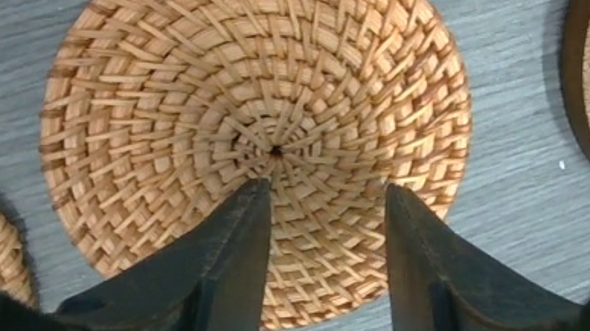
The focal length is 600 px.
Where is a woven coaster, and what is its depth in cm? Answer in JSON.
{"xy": [255, 116], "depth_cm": 13.9}
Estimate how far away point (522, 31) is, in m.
0.158
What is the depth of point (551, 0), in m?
0.157
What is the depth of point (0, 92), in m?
0.139
